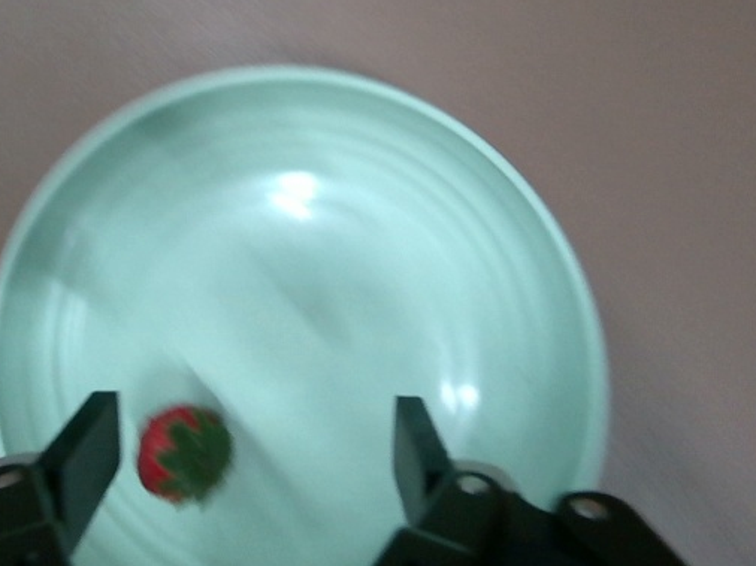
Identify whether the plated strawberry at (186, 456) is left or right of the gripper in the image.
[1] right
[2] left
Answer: [2]
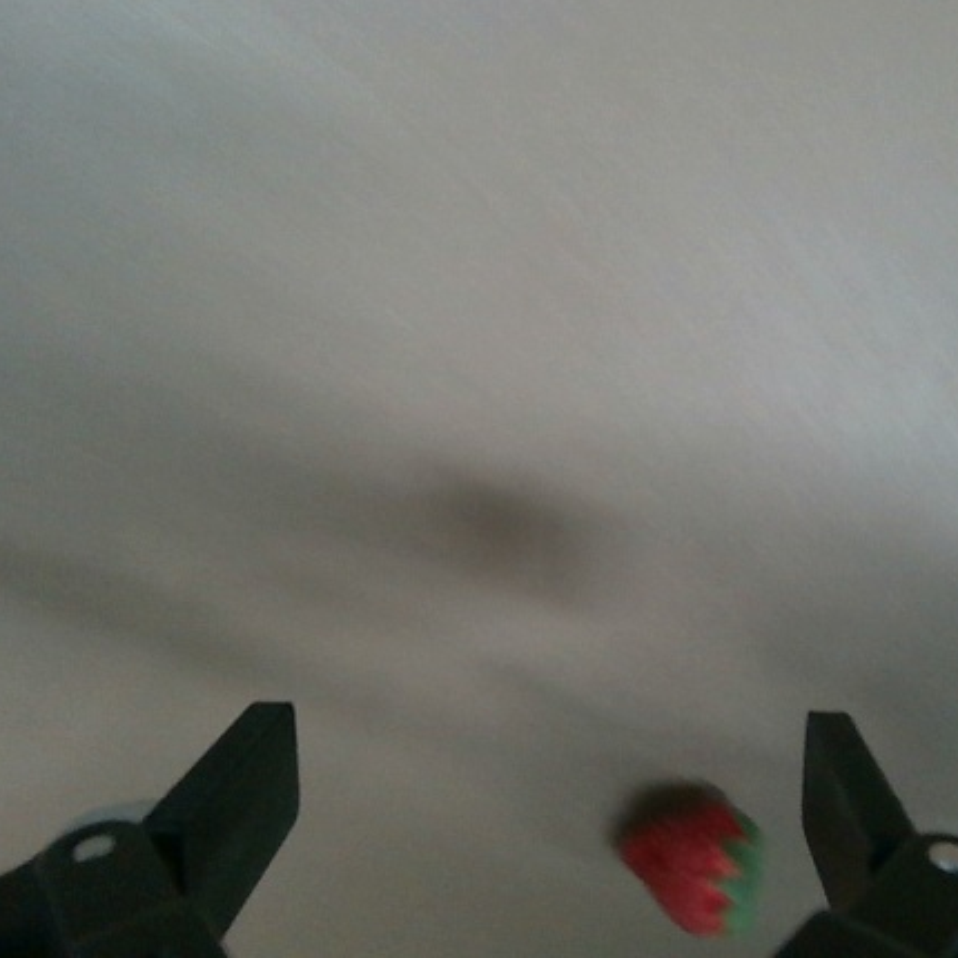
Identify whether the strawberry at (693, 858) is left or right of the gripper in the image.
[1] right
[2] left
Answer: [1]
